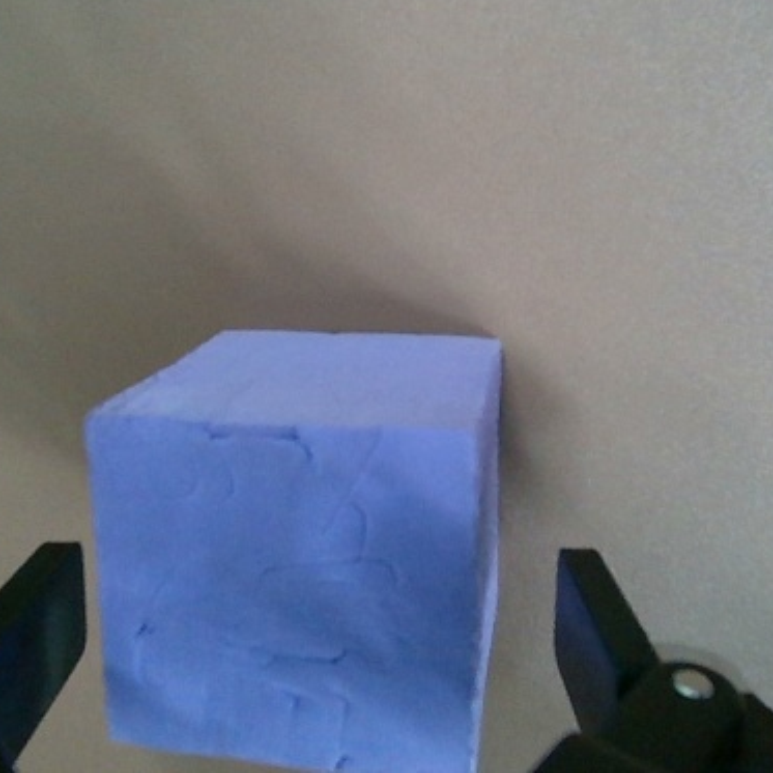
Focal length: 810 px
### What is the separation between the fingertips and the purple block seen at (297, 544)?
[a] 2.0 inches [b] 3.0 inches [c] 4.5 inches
[a] 2.0 inches

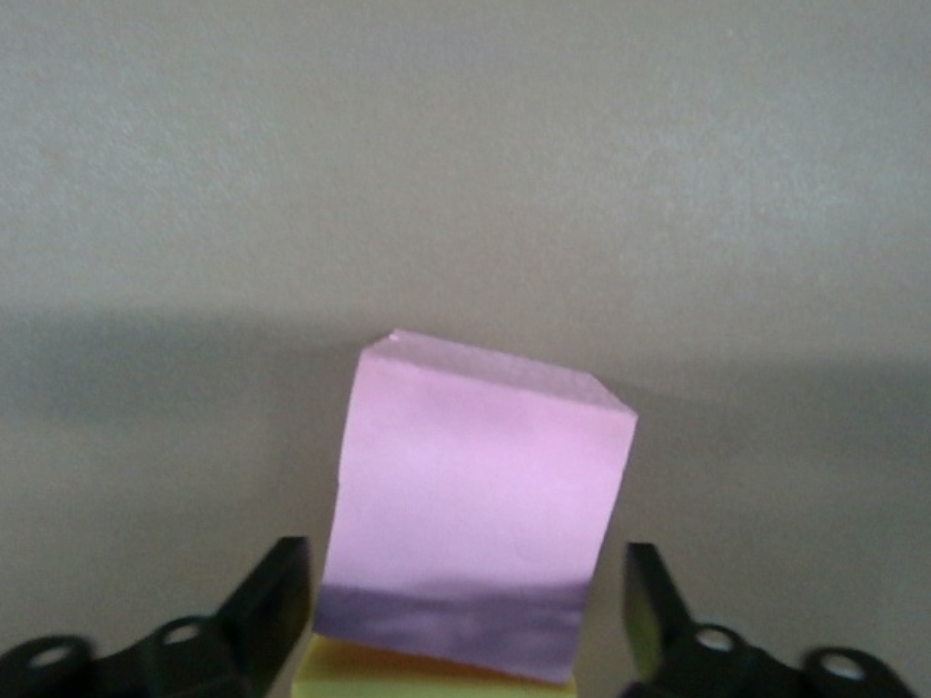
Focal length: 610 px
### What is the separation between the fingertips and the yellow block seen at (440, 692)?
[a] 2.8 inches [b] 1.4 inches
[b] 1.4 inches

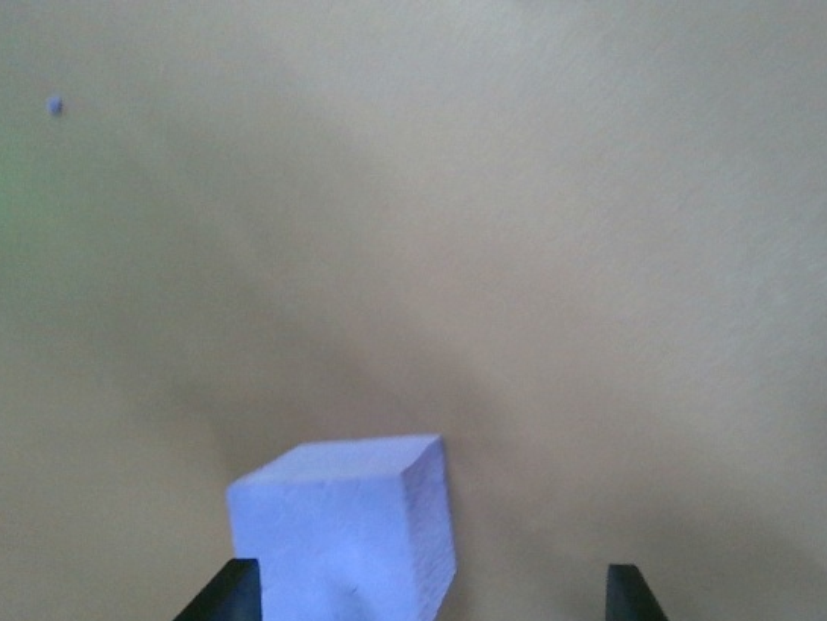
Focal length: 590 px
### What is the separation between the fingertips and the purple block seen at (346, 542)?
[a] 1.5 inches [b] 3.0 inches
[a] 1.5 inches

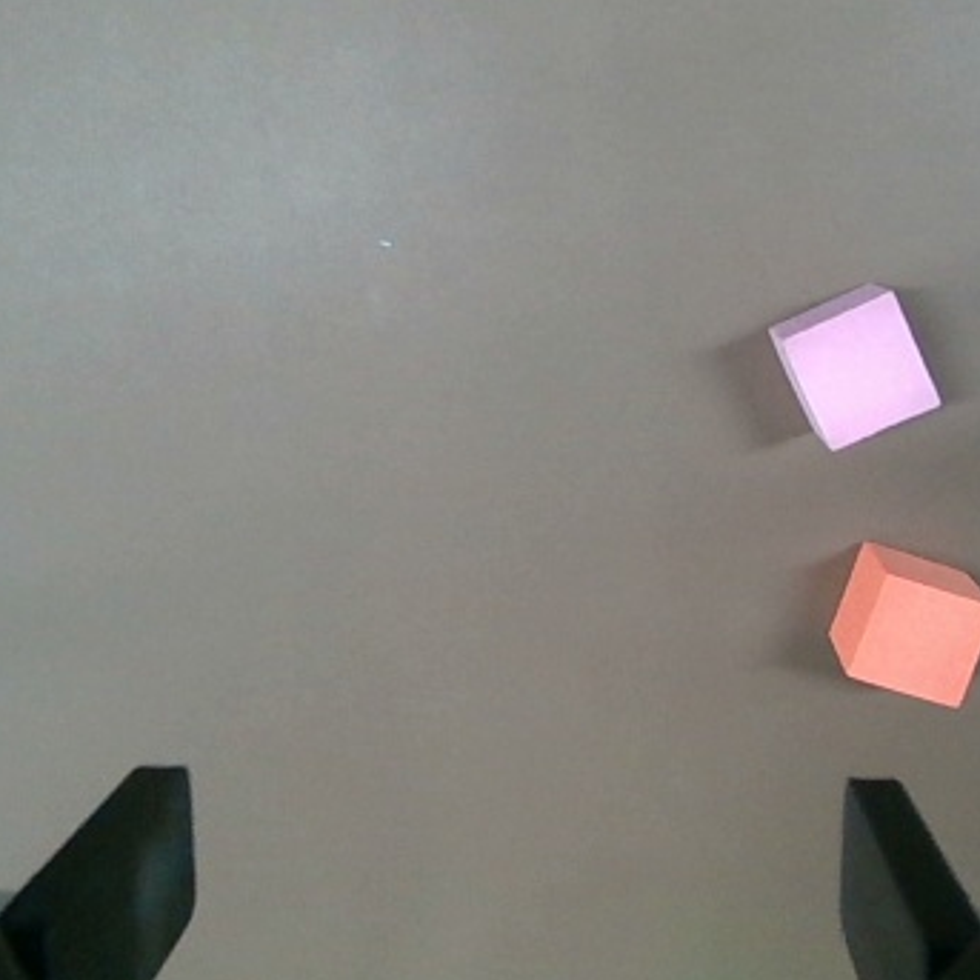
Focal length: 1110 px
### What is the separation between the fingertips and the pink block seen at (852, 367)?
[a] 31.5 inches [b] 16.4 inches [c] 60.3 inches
[b] 16.4 inches

